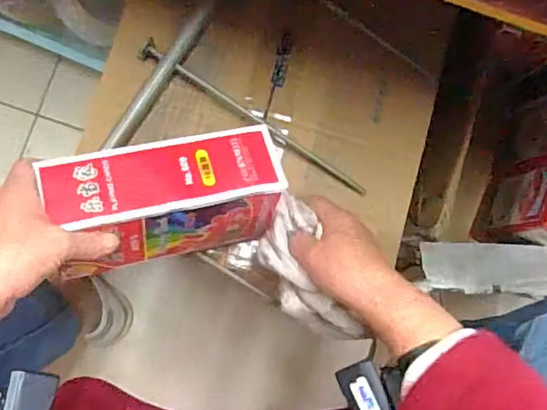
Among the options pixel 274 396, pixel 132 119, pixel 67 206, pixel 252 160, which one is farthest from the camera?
pixel 274 396

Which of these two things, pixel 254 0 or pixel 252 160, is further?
pixel 254 0

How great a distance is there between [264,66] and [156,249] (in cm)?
22.0

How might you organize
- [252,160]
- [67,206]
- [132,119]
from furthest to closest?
[132,119]
[252,160]
[67,206]

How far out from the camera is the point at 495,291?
2.006ft

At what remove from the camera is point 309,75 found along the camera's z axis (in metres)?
0.560

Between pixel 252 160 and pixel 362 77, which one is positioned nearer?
pixel 252 160

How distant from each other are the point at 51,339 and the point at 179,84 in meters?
0.318

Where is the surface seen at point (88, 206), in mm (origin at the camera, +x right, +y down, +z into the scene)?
(-135, 1, 402)

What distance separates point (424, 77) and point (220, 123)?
0.212 meters

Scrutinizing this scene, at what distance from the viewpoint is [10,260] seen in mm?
335

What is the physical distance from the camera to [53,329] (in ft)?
2.026

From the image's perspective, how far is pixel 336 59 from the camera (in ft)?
1.848

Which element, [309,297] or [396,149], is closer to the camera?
[309,297]

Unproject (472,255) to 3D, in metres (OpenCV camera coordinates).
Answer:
(0.237, 0.060, 0.656)

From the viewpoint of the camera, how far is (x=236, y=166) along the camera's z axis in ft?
1.452

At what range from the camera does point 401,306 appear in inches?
15.12

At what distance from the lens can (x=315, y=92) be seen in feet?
1.834

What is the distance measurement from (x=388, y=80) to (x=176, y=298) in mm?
412

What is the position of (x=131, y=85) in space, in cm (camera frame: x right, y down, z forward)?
(-13.7, -11.6, 53.5)

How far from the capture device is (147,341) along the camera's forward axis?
747mm

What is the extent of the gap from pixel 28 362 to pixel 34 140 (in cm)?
32.0
